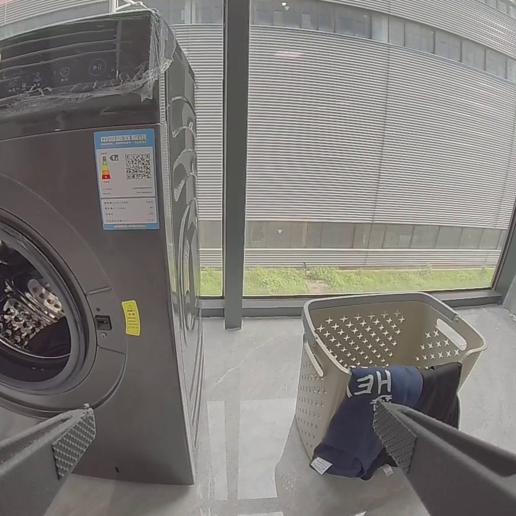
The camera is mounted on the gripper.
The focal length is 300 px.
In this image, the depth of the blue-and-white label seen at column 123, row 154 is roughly 0.292 meters.
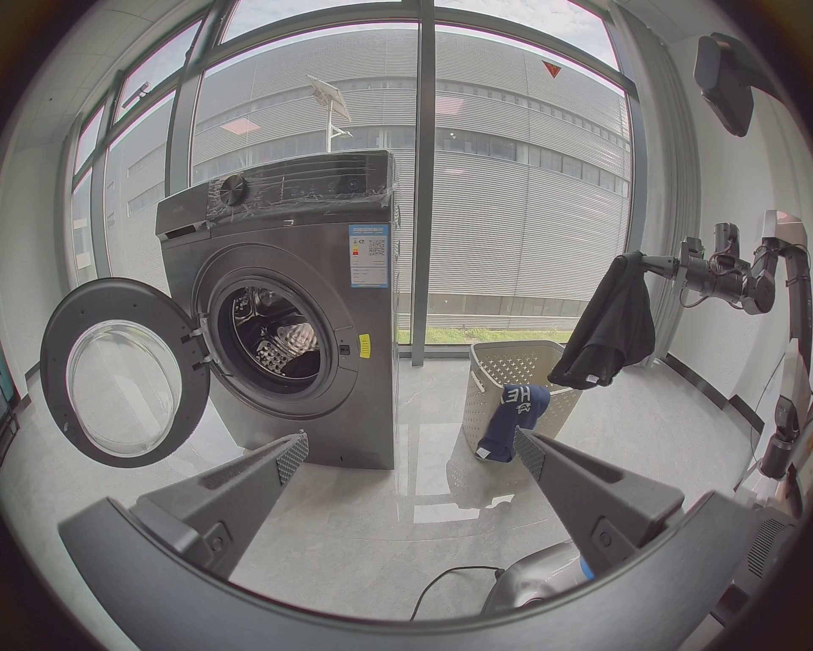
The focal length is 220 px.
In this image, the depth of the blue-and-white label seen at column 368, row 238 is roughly 0.350 meters.
